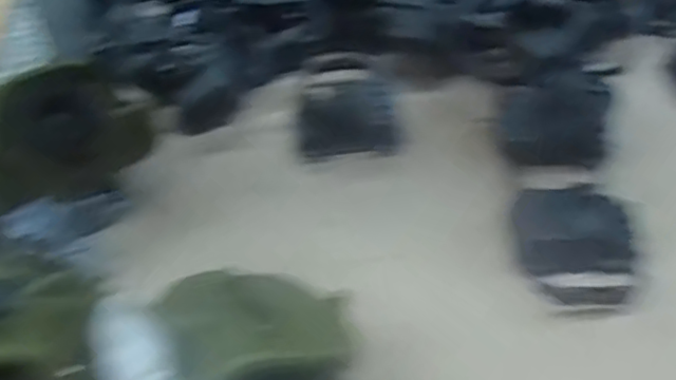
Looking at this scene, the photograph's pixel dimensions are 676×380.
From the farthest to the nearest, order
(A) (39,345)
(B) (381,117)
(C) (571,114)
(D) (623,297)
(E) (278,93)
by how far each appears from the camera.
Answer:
(E) (278,93) > (B) (381,117) > (C) (571,114) > (D) (623,297) > (A) (39,345)

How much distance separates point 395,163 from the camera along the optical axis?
0.447 m

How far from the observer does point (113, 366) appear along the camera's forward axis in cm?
25.5

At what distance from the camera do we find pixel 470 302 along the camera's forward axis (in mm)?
381

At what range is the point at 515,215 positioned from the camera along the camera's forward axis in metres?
0.397

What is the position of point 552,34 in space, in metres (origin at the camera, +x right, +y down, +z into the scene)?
(0.138, -0.100, 0.455)

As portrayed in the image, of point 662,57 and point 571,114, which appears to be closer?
point 571,114

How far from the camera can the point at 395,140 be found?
0.458m

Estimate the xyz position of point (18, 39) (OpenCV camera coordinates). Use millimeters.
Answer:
(-244, -115, 541)

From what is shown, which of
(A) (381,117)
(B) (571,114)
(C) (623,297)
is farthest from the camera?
(A) (381,117)

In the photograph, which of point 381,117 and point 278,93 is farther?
point 278,93

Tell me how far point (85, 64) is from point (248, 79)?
11.1 centimetres

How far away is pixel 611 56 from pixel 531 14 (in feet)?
0.212

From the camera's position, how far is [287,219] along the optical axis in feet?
1.393

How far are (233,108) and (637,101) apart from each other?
26.4 cm

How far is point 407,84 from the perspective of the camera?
49.3 cm

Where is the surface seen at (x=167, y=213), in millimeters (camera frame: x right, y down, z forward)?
(-104, 14, 430)

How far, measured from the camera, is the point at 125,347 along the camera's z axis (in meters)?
0.258

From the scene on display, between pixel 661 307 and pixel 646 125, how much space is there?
0.133 metres

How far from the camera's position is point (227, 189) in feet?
1.429

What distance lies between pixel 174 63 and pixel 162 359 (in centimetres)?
26.6

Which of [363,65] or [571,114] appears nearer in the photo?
[571,114]

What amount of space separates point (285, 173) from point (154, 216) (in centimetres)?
8.4
